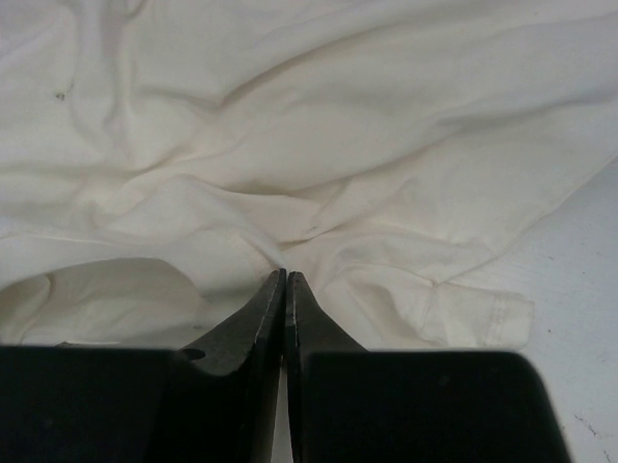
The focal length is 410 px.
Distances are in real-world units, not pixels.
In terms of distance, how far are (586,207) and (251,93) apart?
0.223 m

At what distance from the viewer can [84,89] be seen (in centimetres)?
23.2

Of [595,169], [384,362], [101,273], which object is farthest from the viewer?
[595,169]

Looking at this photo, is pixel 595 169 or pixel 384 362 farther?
pixel 595 169

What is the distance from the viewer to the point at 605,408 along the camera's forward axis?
24.3cm

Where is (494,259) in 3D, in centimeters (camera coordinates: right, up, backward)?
(11.7, -1.8, -25.6)

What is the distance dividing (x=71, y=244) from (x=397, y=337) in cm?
17.6

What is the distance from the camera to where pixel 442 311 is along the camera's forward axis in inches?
9.32

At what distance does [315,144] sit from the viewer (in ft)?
0.778

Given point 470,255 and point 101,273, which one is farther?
point 470,255

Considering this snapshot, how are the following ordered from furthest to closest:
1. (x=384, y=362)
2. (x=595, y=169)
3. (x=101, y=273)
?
(x=595, y=169), (x=101, y=273), (x=384, y=362)

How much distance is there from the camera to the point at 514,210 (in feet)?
0.824

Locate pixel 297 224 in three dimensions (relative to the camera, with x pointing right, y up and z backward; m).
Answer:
(-0.007, 0.004, -0.247)

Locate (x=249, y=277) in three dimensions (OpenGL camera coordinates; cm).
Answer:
(-2.7, -2.0, -18.1)

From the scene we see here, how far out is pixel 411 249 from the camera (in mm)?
236

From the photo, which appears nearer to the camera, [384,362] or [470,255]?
[384,362]

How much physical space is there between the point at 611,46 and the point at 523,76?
0.160 ft

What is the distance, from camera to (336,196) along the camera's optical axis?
0.247 meters

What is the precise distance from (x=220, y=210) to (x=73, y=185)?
10.5 centimetres

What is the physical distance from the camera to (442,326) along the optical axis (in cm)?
23.3

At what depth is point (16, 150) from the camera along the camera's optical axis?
9.24 inches

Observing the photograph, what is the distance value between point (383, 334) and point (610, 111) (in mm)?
183
